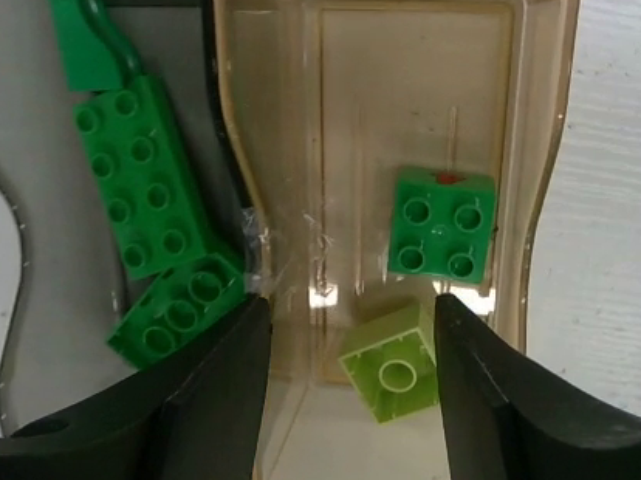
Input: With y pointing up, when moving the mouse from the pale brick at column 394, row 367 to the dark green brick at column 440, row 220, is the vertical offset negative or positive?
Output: Positive
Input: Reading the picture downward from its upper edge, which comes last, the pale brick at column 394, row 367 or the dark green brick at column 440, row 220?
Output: The pale brick
